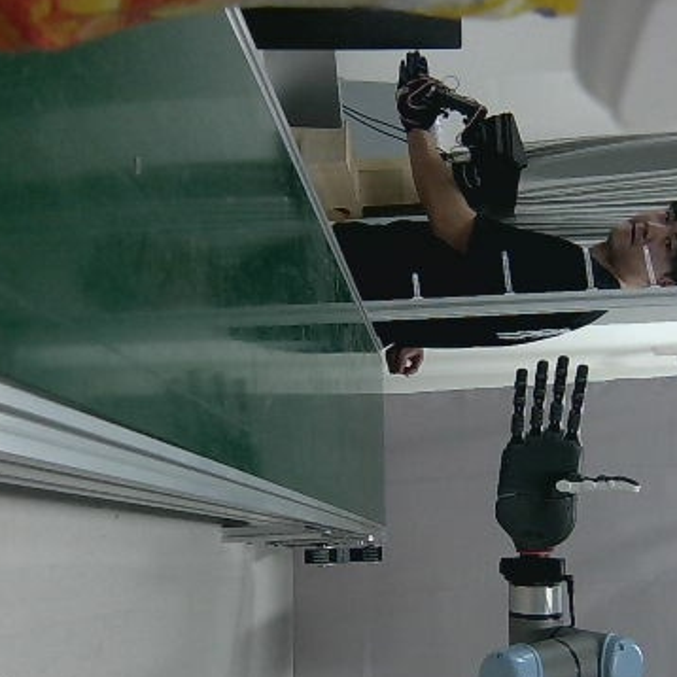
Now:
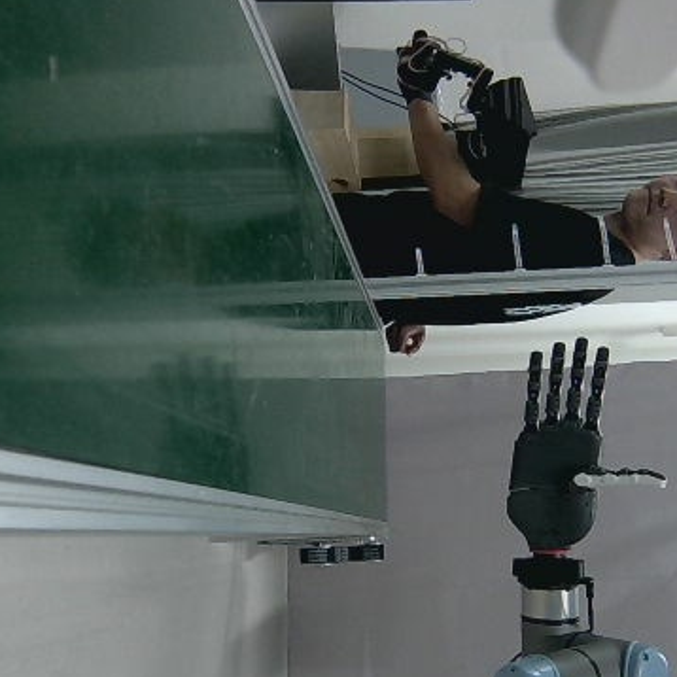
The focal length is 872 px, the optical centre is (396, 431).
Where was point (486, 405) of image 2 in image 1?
[478, 420]
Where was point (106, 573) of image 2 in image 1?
[135, 563]
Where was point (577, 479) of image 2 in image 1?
[559, 485]
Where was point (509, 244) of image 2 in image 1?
[501, 271]
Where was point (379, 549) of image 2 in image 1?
[377, 551]
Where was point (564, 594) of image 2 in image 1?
[548, 591]
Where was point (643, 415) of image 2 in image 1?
[626, 428]
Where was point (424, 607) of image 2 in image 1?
[421, 609]
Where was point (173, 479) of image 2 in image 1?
[211, 460]
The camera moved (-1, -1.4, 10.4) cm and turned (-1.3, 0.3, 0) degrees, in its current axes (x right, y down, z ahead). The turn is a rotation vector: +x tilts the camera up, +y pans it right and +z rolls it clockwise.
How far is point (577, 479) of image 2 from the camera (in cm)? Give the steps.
In image 1: (559, 485)
Lens distortion: small
With the camera's turn undone = (559, 485) rotated by (1.3, -0.3, 0) degrees = (554, 465)
Parallax in x = 554 - 577 = -23 px
Pixels from centre = 554 - 396 = 158 px
Depth = (focal length * move right - pixels from centre * move ahead) / parallax = (872 * (-1) - 158 * 10.4) / (-23) = (-872 - 1643.2) / (-23) = -2515.2 / (-23) = 109.4 cm
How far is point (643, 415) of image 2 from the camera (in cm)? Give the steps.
In image 1: (626, 428)
Lens distortion: small
With the camera's turn undone = (626, 428) rotated by (1.3, -0.3, 0) degrees = (621, 408)
Parallax in x = 621 - 643 = -22 px
Pixels from centre = 621 - 396 = 225 px
Depth = (focal length * move right - pixels from centre * move ahead) / parallax = (872 * (-1) - 225 * 10.4) / (-22) = (-872 - 2340) / (-22) = -3212 / (-22) = 146.0 cm
